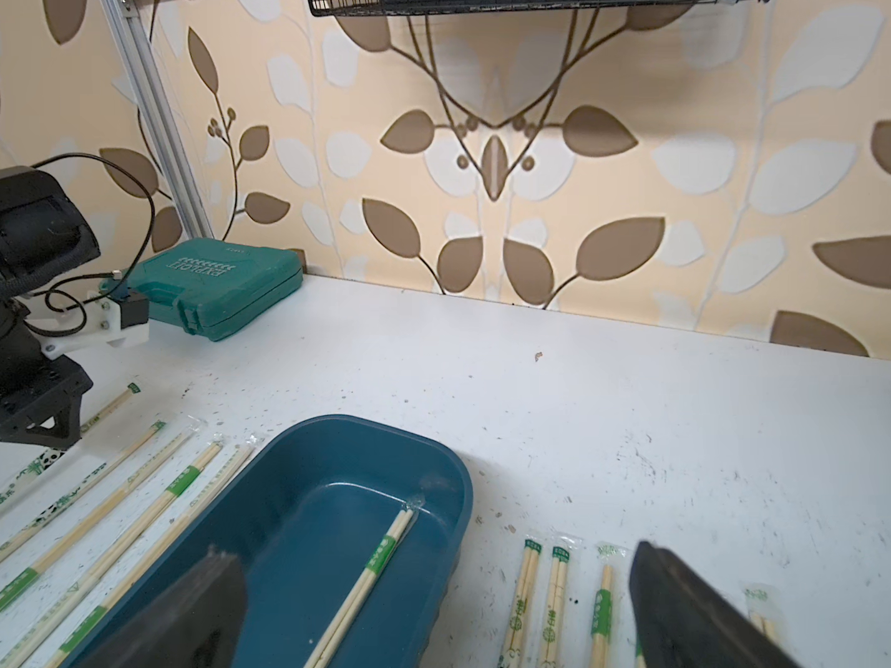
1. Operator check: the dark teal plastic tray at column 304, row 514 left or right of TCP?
left
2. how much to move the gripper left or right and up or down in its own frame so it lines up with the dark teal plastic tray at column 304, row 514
left: 10.5 centimeters and down: 18.5 centimeters
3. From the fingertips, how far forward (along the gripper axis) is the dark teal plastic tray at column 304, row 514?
18.6 centimeters
